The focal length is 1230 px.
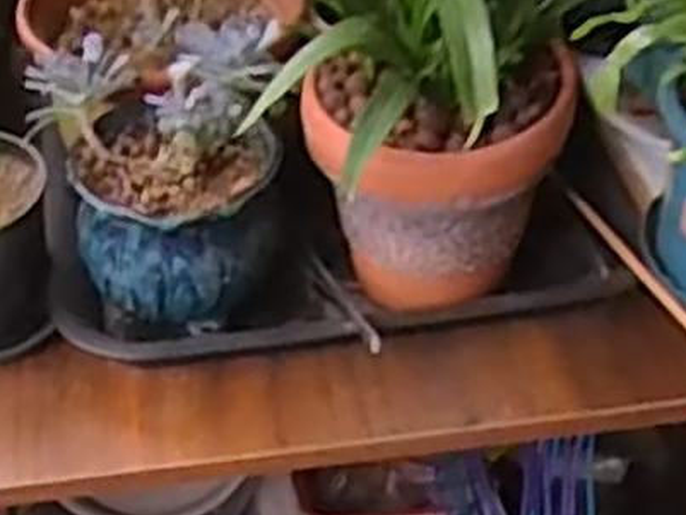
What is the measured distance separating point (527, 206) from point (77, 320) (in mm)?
283

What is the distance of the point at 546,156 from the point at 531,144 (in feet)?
0.044

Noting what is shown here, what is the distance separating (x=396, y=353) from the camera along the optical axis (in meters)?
0.777

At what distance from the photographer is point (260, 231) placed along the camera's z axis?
723 mm

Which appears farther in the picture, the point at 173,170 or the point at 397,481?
the point at 397,481

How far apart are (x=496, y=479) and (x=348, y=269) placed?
62.4 cm

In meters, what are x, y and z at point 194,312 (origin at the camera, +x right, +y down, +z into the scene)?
(-0.087, 0.032, 0.716)

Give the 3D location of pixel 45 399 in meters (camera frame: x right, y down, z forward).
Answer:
(-0.182, 0.087, 0.740)

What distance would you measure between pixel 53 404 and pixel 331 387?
0.554 ft

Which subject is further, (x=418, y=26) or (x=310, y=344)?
(x=310, y=344)

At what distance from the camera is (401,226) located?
713 mm

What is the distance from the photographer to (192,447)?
71.6 centimetres

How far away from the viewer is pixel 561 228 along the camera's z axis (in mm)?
833

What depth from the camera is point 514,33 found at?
25.91 inches

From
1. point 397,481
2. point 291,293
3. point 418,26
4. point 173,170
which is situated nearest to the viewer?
point 418,26

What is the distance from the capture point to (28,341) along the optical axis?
760 mm

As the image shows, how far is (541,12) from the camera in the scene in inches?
25.82

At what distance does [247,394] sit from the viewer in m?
0.745

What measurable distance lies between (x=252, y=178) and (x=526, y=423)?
0.213m

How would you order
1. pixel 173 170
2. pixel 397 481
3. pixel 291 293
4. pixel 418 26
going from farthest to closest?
pixel 397 481, pixel 291 293, pixel 173 170, pixel 418 26

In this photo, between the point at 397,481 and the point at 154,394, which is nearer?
the point at 154,394

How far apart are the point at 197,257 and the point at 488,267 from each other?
0.579 feet

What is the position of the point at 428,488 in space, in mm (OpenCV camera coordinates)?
(92, 251, 1351)
